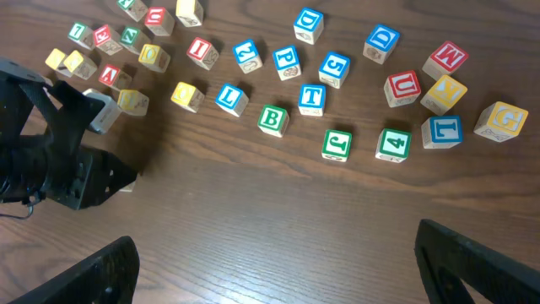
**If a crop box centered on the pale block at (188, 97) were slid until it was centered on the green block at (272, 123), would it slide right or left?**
Right

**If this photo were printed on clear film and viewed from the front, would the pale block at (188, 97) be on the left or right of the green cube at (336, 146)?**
Left

